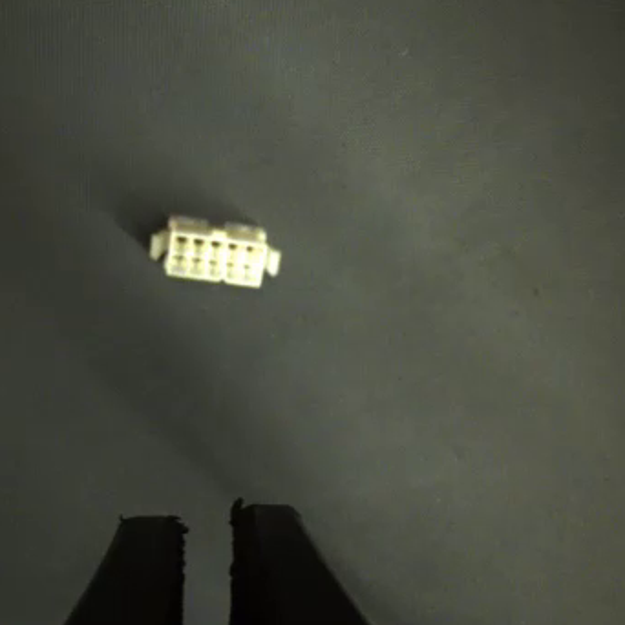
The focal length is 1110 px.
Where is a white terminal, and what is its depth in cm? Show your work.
Position in the image: (198, 251)
Edge pixels: (150, 243), (279, 261)
Span in the image = √((279 - 150)² + (261 - 243)²) = 130 px
Physical span ≈ 3.1 cm
Distance from the camera = focal length × physical span / span in the image = 1110 × 3.1 / 130 = 26.5 cm
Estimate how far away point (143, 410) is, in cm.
27.6
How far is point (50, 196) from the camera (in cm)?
25.7
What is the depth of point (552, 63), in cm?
25.0
